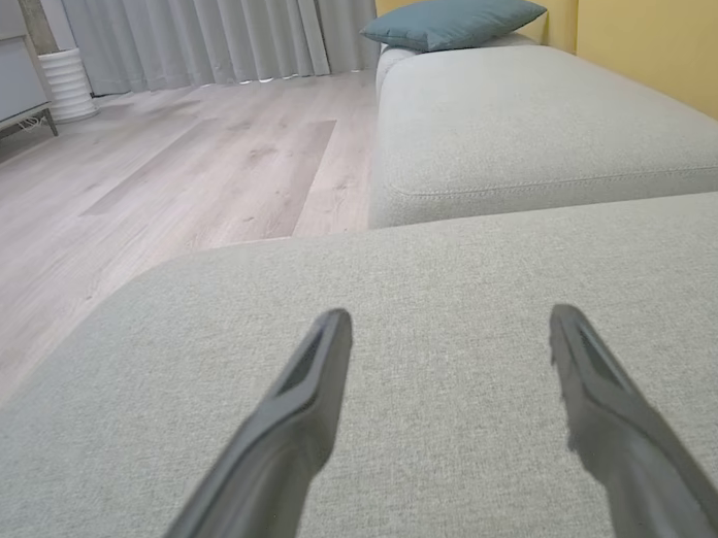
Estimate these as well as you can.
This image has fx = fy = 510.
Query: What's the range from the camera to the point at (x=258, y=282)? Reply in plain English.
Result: I'd say 0.425 m.
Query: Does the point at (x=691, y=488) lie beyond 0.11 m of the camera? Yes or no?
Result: no
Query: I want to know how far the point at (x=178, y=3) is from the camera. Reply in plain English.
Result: It's roughly 3.608 m from the lens.
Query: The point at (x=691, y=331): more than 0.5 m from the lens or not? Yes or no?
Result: no
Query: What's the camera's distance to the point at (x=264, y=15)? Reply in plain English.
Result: Estimated at 3.574 m.
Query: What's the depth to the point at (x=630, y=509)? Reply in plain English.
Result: That's 0.064 m.
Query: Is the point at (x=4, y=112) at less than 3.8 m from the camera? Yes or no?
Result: yes
